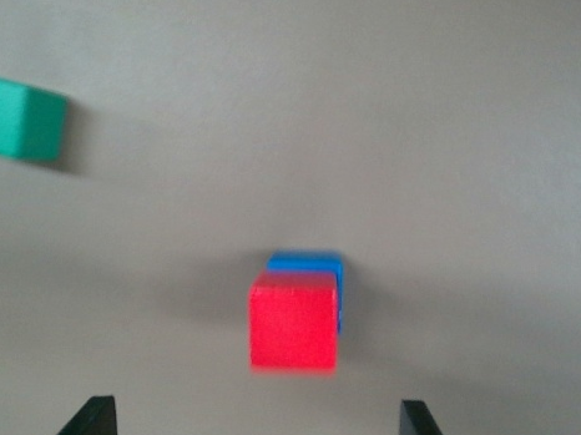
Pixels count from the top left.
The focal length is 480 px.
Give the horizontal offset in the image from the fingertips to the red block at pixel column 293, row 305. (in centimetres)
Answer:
Approximately 1 centimetre to the right.
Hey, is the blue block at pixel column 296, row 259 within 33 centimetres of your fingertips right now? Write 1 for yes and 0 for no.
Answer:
1
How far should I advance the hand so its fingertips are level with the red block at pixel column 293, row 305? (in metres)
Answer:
Something like 0.10 metres.
